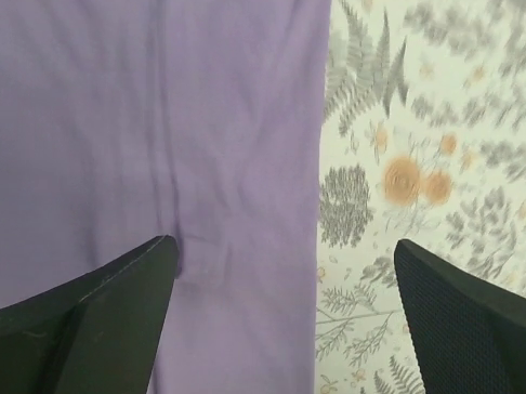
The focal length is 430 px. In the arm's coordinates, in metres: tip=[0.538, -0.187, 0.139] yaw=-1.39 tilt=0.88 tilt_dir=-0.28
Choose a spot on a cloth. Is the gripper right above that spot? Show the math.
Cloth: pixel (136, 74)
Going straight down, the gripper lands at: (183, 203)
Offset right in the picture ≈ -0.026 m
Offset up in the picture ≈ 0.077 m
Picture right, in the arm's axes = (cos(yaw), sin(yaw)) = (cos(-1.39), sin(-1.39)) = (0.180, -0.984)
Picture up, in the arm's axes = (-sin(yaw), cos(yaw)) = (0.984, 0.180)
Move = offset right · picture right + offset up · picture up = -0.026 · (0.180, -0.984) + 0.077 · (0.984, 0.180) = (0.071, 0.039) m
Goal = tip + move = (0.538, -0.187) + (0.071, 0.039) = (0.609, -0.148) m
Length of the move = √(0.071² + 0.039²) = 0.081 m
Lined up (within 0.02 m)? 0.081 ≥ 0.02, so no
